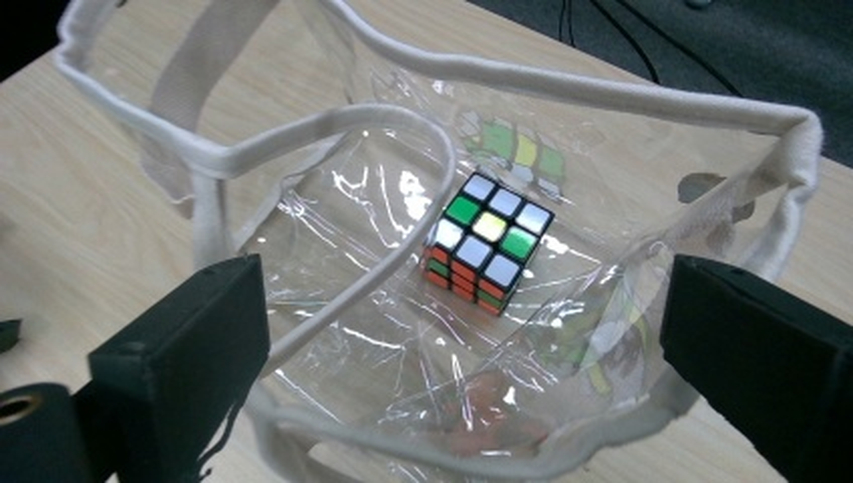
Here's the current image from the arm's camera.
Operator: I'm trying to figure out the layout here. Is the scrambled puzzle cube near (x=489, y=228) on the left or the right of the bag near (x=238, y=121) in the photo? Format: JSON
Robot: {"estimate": "right"}
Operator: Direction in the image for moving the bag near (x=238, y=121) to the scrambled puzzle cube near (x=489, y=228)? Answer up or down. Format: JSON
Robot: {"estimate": "down"}
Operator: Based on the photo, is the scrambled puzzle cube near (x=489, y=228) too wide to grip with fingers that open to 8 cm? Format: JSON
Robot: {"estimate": false}
